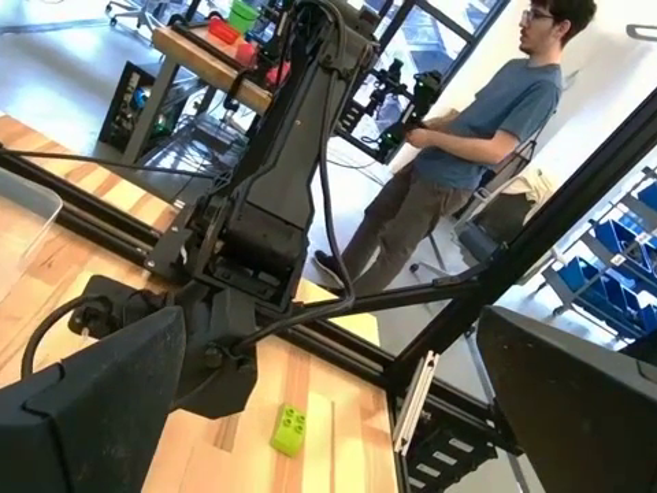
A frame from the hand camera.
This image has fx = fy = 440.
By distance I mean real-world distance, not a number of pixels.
Input: Between pixel (511, 384) and pixel (149, 329), what's the distance? Reply in plain English.
Output: Looks like 0.08 m.
Input: What's the distance between pixel (52, 55) and pixel (41, 123)? Reply in plain English.
Output: Looks like 0.98 m.
Input: Pixel (149, 329) is how far from the camera? Reply in plain English.
Output: About 0.09 m.
Input: Let me know whether pixel (511, 384) is farther from the camera than 0.05 m. (yes/no)
Output: yes
Input: depth from camera for pixel (41, 123)
Reply in plain English.
Output: 2.19 m, roughly.
Input: is pixel (586, 58) more distant from the lens than pixel (52, 55)
(yes/no)
Output: yes
